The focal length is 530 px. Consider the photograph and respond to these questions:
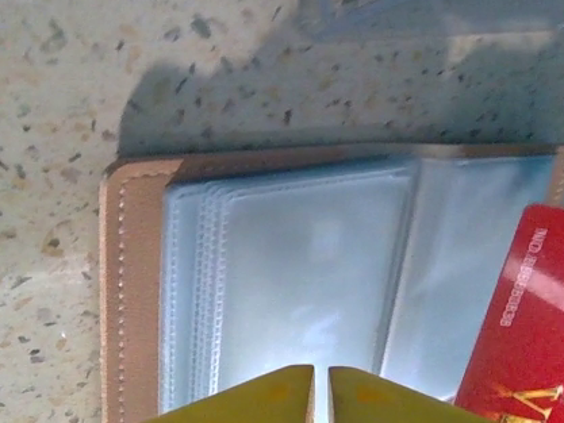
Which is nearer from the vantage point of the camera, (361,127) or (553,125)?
(361,127)

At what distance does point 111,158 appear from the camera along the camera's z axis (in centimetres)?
10.5

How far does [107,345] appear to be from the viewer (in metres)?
0.114

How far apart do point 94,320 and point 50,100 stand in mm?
49

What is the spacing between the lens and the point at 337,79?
12.7 centimetres

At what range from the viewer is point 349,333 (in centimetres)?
14.4

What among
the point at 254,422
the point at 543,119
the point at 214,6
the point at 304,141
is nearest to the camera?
the point at 254,422

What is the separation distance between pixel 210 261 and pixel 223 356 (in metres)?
0.025

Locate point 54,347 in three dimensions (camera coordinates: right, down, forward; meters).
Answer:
(-0.048, 0.029, 0.114)

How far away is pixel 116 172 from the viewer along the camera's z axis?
0.101 meters

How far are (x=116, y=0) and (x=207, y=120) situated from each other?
2.9cm

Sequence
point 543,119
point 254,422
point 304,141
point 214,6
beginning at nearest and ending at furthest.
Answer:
point 254,422 < point 214,6 < point 304,141 < point 543,119

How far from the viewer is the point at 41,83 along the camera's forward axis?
0.306 ft

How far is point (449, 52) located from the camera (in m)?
0.143

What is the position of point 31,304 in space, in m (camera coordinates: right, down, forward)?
(-0.050, 0.019, 0.108)

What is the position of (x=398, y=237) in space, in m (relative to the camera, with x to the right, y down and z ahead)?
(0.032, 0.007, 0.141)

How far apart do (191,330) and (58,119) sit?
0.051 meters

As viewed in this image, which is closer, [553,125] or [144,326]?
[144,326]

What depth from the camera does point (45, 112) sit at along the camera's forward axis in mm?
95

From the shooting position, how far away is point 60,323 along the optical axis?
0.113 metres

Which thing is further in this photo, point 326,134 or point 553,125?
point 553,125

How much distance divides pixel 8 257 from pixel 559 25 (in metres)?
0.170

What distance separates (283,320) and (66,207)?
55 millimetres
